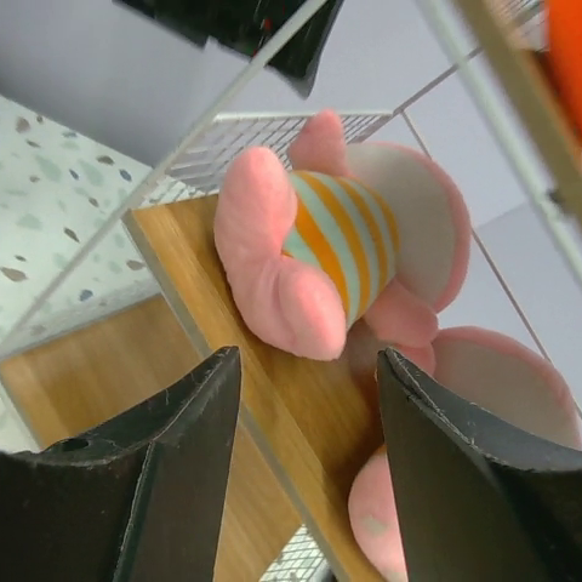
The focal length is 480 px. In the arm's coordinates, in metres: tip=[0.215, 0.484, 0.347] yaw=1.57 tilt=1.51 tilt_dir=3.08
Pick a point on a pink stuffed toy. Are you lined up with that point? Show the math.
Pink stuffed toy: pixel (343, 239)
Where the gripper would land, going straight down: (6, 511)
Gap right in the image ≈ 0.034 m
Gap up in the image ≈ 0.078 m
Image right, in the arm's axes = (cos(yaw), sin(yaw)) = (cos(1.57), sin(1.57)) = (0.001, 1.000)
Image up, in the arm's axes = (-sin(yaw), cos(yaw)) = (-1.000, 0.001)
Move = gap right * image right + gap up * image up = 0.034 * (0.001, 1.000) + 0.078 * (-1.000, 0.001) = (-0.078, 0.034) m
Goal = tip + move = (0.215, 0.484) + (-0.078, 0.034) = (0.137, 0.518) m
Distance to move = sqrt((-0.078)^2 + 0.034^2) = 0.085 m
Lined up (within 0.02 m)? 0.085 >= 0.02, so no
